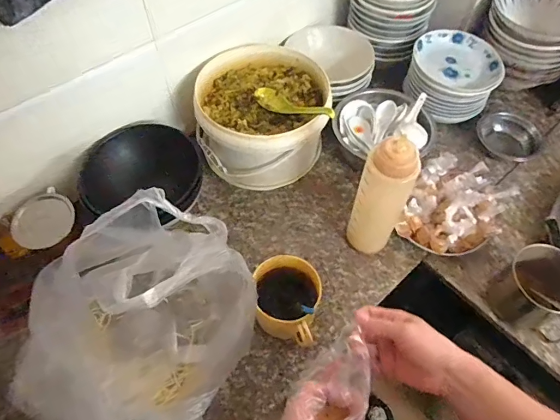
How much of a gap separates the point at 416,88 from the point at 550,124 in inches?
12.70

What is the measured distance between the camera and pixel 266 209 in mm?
744

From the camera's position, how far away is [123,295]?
373mm

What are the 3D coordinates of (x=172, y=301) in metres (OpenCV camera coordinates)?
(-0.169, 0.144, 0.638)

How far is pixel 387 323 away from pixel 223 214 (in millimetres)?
396

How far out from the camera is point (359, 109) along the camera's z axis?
0.78 m

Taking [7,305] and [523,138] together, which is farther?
[523,138]

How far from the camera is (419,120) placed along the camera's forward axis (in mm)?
785

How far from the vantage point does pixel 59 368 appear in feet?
1.56

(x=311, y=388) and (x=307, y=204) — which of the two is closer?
(x=311, y=388)

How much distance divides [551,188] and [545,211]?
0.06 meters

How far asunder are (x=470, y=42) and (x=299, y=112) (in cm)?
43.5

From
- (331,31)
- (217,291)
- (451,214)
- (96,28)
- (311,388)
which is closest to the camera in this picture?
(311,388)

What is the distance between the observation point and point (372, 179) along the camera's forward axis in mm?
542

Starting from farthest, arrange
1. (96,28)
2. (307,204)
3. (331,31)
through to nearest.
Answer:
(96,28), (331,31), (307,204)

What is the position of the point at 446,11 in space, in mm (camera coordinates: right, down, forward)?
(361, -431, 869)

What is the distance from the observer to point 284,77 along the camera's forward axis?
29.49 inches

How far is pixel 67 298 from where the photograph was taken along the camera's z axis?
1.612ft

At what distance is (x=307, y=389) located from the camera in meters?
0.42

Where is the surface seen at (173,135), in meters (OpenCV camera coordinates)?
(-0.176, -0.125, 0.675)

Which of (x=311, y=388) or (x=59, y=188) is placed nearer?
(x=311, y=388)

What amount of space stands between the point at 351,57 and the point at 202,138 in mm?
360

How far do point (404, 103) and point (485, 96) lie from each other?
0.534 ft
